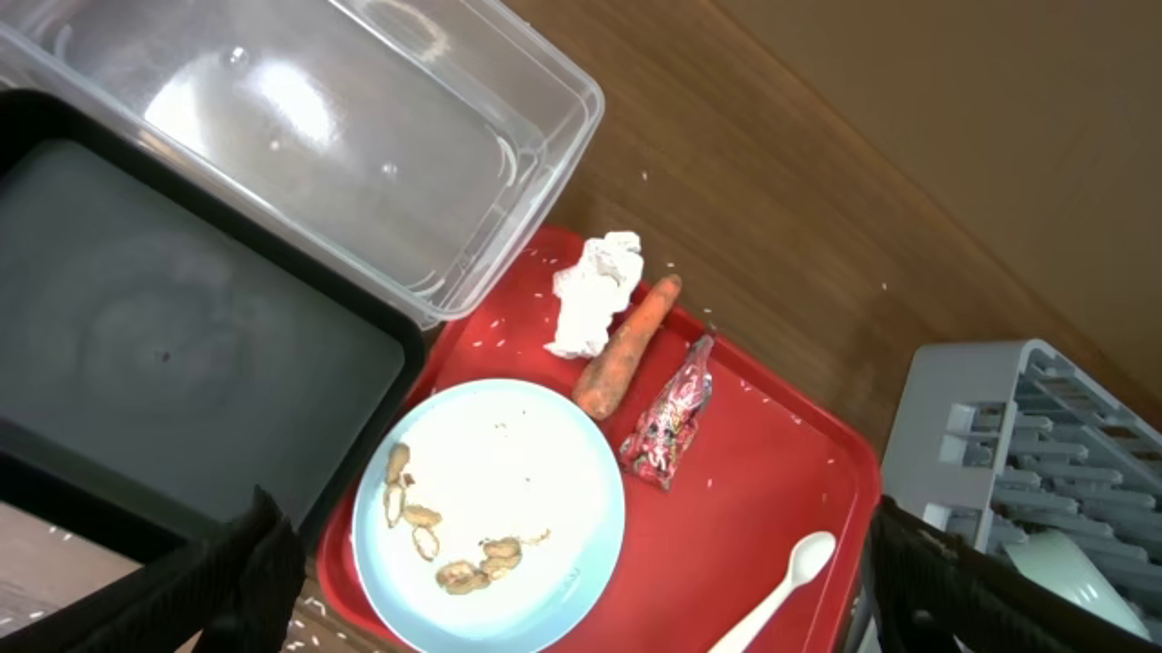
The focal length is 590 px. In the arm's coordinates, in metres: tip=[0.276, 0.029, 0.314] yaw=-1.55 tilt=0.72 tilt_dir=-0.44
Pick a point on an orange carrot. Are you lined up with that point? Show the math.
Orange carrot: at (603, 383)
Where the gripper would land if lowered straight down: (404, 454)
Offset right in the image: about 0.131 m
Offset up in the image: about 0.051 m
Image right, in the arm's axes = (cos(yaw), sin(yaw)) = (cos(-1.55), sin(-1.55)) = (0.021, -1.000)
Image up, in the arm's axes = (-sin(yaw), cos(yaw)) = (1.000, 0.021)
Move = offset right * image right + offset up * image up = 0.131 * (0.021, -1.000) + 0.051 * (1.000, 0.021) = (0.054, -0.130) m
Target = tip + move = (0.276, 0.029) + (0.054, -0.130) = (0.330, -0.101) m
Distance to move = sqrt(0.054^2 + (-0.130)^2) = 0.141 m
Lined up (within 0.02 m)? 0.141 >= 0.02, so no
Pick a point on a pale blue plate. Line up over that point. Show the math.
Pale blue plate: at (425, 615)
Where the gripper would land if lowered straight down: (404, 454)
Offset right in the image: about 0.019 m
Offset up in the image: about -0.102 m
Image right, in the arm's axes = (cos(yaw), sin(yaw)) = (cos(-1.55), sin(-1.55)) = (0.021, -1.000)
Image up, in the arm's axes = (-sin(yaw), cos(yaw)) = (1.000, 0.021)
Move = offset right * image right + offset up * image up = 0.019 * (0.021, -1.000) + (-0.102) * (1.000, 0.021) = (-0.102, -0.021) m
Target = tip + move = (0.276, 0.029) + (-0.102, -0.021) = (0.174, 0.008) m
Distance to move = sqrt((-0.102)^2 + (-0.021)^2) = 0.104 m
Lined up before the move (within 0.02 m)? 0.104 >= 0.02, so no
